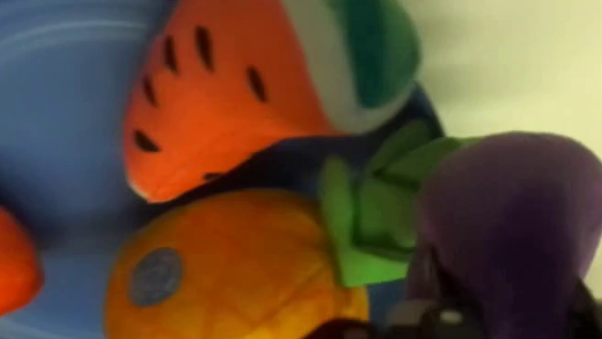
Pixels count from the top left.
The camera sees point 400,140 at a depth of 22.9 cm.
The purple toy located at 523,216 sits 14.1 cm from the camera.
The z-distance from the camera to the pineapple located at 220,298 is 22.6 cm.
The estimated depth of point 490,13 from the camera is 24.6 cm.
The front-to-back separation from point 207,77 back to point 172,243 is 5.4 cm.
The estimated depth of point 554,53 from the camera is 25.9 cm.
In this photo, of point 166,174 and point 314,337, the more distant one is point 166,174.
